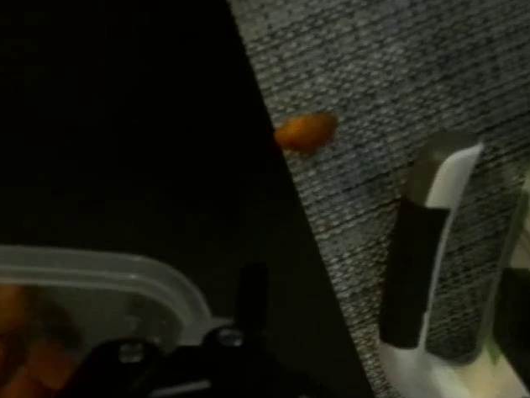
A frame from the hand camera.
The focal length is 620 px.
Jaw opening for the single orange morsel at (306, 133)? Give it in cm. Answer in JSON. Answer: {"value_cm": 1.2}
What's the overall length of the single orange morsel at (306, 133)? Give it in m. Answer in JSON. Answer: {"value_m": 0.018}
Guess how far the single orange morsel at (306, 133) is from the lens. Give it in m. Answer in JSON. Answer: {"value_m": 0.174}
